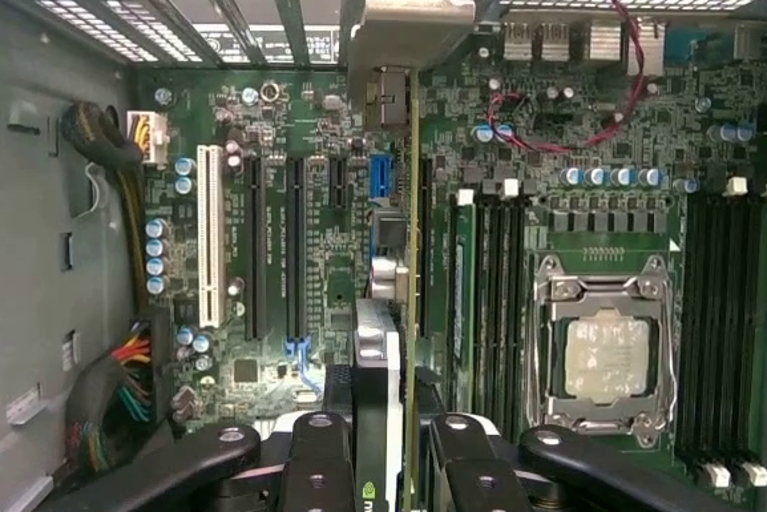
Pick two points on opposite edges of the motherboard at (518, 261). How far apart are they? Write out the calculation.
True size ≈ 30.9 cm
Edges: (148, 234), (758, 280)
Size in the image = √((758 - 148)² + (280 - 234)²) = 612 px
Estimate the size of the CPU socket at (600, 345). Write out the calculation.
True size ≈ 8.3 cm
Edges: (600, 275), (600, 434)
Size in the image = 434 - 275 = 159 px
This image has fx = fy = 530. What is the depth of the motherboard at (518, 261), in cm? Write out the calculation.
Depth = focal length × true size / size in the image = 530 × 30.9 / 612 = 26.8 cm
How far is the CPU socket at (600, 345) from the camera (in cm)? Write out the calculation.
Depth = focal length × true size / size in the image = 530 × 8.3 / 159 = 27.7 cm
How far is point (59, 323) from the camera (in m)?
0.193
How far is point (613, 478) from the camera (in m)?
0.086
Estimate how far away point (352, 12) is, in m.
0.174
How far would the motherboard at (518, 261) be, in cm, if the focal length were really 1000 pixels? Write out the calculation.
Depth = focal length × true size / size in the image = 1000 × 30.9 / 612 = 50.5 cm
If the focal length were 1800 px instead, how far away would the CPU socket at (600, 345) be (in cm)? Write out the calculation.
Depth = focal length × true size / size in the image = 1800 × 8.3 / 159 = 94.0 cm
